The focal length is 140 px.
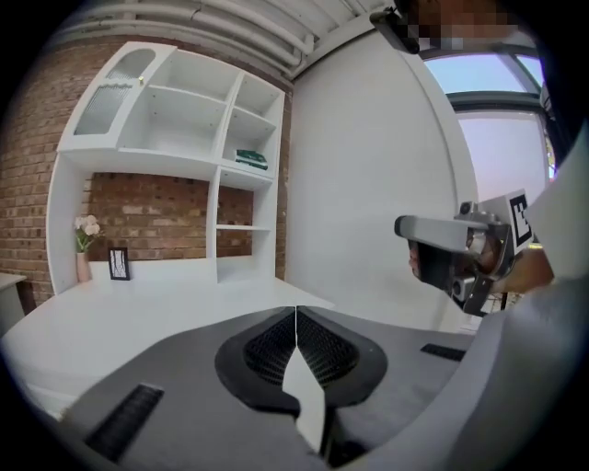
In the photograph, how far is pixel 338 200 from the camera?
0.796 meters

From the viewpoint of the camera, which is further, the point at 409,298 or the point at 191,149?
the point at 191,149

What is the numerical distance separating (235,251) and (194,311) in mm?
571

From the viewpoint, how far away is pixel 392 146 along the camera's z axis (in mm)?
552

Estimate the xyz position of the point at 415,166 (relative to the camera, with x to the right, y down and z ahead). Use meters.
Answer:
(0.551, -0.312, 0.483)

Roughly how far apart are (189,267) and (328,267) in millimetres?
788

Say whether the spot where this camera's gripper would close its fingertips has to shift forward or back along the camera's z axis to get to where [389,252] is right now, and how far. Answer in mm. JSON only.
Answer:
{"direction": "forward", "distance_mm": 471}

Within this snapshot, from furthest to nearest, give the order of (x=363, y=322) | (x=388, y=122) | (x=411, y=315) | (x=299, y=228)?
(x=299, y=228)
(x=388, y=122)
(x=411, y=315)
(x=363, y=322)

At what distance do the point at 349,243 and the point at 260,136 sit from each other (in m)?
0.852

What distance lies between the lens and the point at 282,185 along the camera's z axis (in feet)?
3.660

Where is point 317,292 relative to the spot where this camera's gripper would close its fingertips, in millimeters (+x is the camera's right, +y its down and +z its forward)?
(142, 338, 774)

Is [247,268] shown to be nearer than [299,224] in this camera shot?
Yes

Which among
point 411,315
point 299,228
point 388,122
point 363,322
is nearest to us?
point 363,322

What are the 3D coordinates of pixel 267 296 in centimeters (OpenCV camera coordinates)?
(-10.5, 23.1, 48.7)

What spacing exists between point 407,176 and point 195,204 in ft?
3.677

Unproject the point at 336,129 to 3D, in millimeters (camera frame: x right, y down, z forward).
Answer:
(277, -719, 792)

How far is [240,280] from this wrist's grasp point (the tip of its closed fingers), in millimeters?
583

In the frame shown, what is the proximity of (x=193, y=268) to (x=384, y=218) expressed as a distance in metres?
0.996

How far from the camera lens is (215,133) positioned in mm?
592

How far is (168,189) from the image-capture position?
59.4cm

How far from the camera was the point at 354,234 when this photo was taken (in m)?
0.717

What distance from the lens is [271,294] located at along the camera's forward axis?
505 millimetres

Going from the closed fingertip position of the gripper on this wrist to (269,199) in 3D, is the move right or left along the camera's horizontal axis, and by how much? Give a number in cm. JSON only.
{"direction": "left", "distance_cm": 14.7}

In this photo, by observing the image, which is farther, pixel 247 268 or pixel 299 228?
pixel 299 228

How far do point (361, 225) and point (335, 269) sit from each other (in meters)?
0.295

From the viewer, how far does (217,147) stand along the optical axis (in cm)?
48.7

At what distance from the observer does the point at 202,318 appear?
12.02 inches
